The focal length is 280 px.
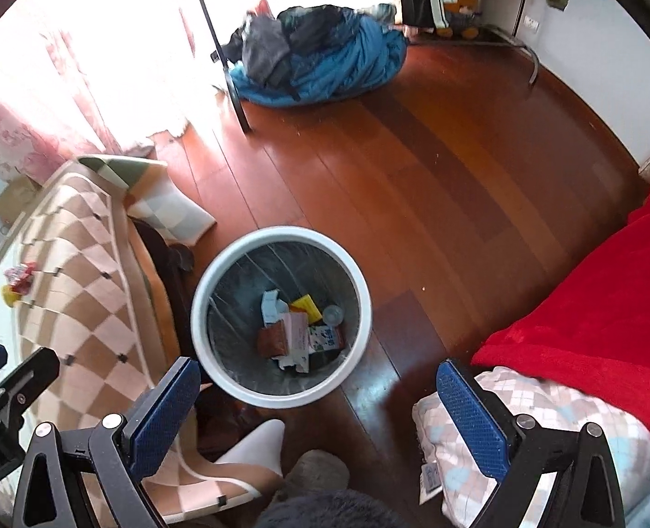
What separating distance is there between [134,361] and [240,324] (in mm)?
212

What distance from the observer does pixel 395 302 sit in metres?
0.63

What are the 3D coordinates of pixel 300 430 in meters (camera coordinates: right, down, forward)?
(-0.051, 0.362, 0.545)

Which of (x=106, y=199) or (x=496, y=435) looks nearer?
(x=496, y=435)

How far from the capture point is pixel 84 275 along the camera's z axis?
270 mm

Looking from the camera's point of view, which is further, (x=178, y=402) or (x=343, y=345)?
(x=343, y=345)

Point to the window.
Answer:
(135,34)

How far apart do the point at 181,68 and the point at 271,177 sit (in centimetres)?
62.2

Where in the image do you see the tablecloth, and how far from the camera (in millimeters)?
(80, 261), 273 millimeters

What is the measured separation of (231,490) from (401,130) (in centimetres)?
96.0

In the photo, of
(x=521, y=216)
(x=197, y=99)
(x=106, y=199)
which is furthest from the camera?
(x=197, y=99)

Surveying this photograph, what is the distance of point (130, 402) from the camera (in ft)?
0.80

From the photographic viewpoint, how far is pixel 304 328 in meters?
0.51

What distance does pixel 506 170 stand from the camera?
72.8 cm

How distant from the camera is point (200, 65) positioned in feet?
2.72

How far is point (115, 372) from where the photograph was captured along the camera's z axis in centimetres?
24.9

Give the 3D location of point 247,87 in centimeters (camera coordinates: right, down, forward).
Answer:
(-24.2, -57.1, 76.6)

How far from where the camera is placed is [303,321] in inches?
20.32

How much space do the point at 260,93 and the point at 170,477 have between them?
3.190ft
